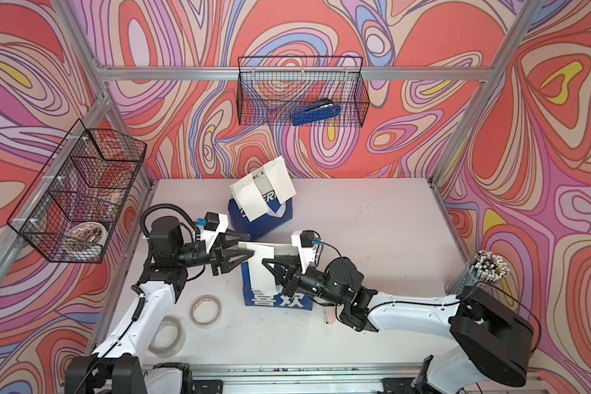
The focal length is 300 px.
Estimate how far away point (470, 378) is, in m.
0.537
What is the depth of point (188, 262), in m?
0.674
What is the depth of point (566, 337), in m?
0.695
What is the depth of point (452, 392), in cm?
61.1
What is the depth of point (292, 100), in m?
1.006
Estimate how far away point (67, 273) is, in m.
0.807
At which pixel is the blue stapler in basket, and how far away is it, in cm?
(324, 108), 90.3 cm
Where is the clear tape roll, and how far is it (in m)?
(169, 337), 0.835 m
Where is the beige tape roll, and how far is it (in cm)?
(206, 311), 89.0 cm
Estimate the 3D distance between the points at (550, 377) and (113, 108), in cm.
143.5
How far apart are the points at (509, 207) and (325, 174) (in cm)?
62.1
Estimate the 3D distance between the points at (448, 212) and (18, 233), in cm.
132.5
